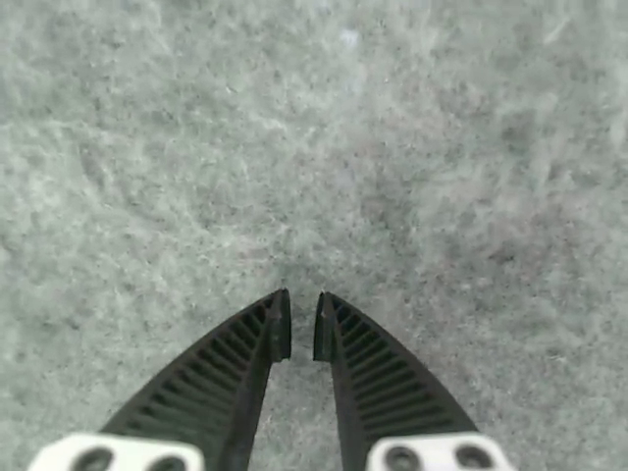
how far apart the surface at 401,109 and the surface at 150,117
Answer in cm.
Best guess: 7.2 cm.

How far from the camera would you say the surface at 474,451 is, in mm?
Around 74 mm.

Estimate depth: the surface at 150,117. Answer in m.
Looks like 0.125 m.

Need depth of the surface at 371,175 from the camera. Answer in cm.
It's roughly 13.2 cm from the lens.

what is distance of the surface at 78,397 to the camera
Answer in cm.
Approximately 12.7 cm.

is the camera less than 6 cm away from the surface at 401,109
nope

